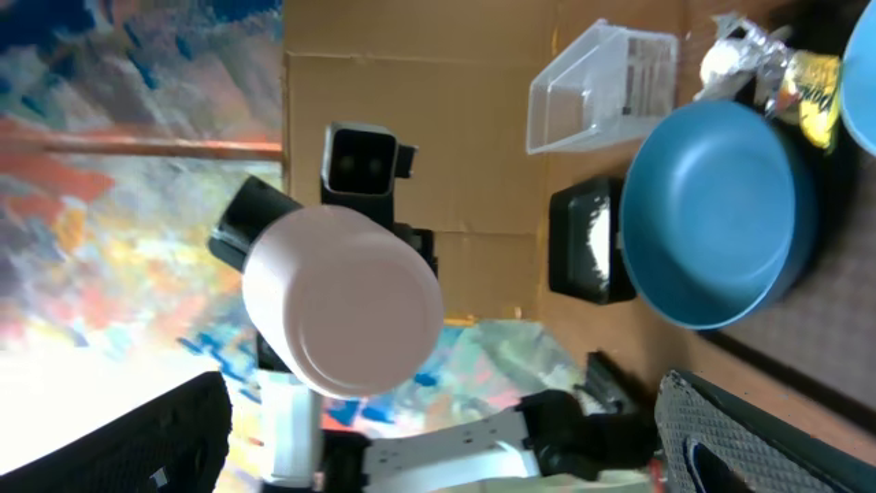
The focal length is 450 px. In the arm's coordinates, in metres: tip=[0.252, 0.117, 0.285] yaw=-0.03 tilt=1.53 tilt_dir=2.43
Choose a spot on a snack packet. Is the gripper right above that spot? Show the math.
Snack packet: pixel (808, 102)
Spot straight below the gripper: right of the picture
Gap right in the picture ≈ -0.152 m
Gap up in the picture ≈ 0.179 m
Picture right, in the arm's axes = (cos(yaw), sin(yaw)) = (cos(-0.03), sin(-0.03)) = (1.000, -0.030)
Picture up, in the arm's axes = (-sin(yaw), cos(yaw)) = (0.030, 1.000)
Move = gap right · picture right + gap up · picture up = -0.152 · (1.000, -0.030) + 0.179 · (0.030, 1.000) = (-0.147, 0.184) m
Goal = tip + move = (0.252, 0.117) + (-0.147, 0.184) = (0.105, 0.301) m
Distance to move = √((-0.147)² + 0.184²) = 0.236 m
Lined up (within 0.02 m)? 0.236 ≥ 0.02, so no
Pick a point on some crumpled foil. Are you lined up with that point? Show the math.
Crumpled foil: pixel (741, 55)
Spot straight below the gripper: right of the picture
Gap right in the picture ≈ -0.212 m
Gap up in the picture ≈ 0.262 m
Picture right, in the arm's axes = (cos(yaw), sin(yaw)) = (cos(-0.03), sin(-0.03)) = (1.000, -0.030)
Picture up, in the arm's axes = (-sin(yaw), cos(yaw)) = (0.030, 1.000)
Move = gap right · picture right + gap up · picture up = -0.212 · (1.000, -0.030) + 0.262 · (0.030, 1.000) = (-0.204, 0.268) m
Goal = tip + move = (0.252, 0.117) + (-0.204, 0.268) = (0.048, 0.385) m
Distance to move = √((-0.204)² + 0.268²) = 0.337 m
Lined up (within 0.02 m)? 0.337 ≥ 0.02, so no
